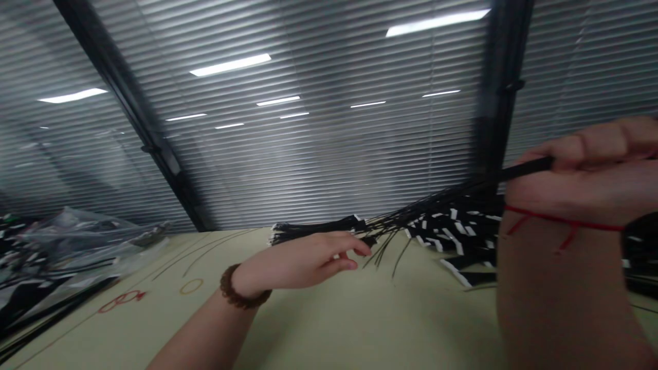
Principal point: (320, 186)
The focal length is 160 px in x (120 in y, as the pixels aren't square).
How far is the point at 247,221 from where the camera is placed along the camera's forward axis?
70.3 cm

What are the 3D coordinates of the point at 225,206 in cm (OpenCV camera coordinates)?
(-39.2, 11.0, 67.6)

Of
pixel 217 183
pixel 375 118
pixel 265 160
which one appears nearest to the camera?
pixel 375 118

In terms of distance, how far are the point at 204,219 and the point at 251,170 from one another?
365 mm

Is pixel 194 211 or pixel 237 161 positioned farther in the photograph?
pixel 194 211

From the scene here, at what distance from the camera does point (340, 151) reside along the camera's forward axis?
1.740 feet

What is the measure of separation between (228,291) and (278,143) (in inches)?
20.08

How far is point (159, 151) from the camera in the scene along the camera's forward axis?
0.552 meters

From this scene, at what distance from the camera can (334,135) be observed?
0.517m

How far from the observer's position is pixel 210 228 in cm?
70.7

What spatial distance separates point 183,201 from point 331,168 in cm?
59.6

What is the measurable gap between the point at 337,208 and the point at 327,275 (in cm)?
43.5

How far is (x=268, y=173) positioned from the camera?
58.6 centimetres

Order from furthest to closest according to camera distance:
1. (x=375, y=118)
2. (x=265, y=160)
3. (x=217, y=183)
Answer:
(x=217, y=183), (x=265, y=160), (x=375, y=118)

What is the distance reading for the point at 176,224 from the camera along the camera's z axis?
0.676 meters

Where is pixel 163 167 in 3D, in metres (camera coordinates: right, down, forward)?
(-0.548, -0.089, 0.569)

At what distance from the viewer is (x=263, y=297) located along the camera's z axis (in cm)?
17.4

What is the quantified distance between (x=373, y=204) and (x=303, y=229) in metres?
0.276

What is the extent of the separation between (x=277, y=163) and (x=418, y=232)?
20.11 inches

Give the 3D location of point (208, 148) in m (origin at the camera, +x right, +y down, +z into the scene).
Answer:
(-0.388, -0.178, 0.568)

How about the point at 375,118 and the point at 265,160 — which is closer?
the point at 375,118

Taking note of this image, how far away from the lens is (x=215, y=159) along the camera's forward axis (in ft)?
1.929

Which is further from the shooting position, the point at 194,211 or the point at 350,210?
the point at 194,211
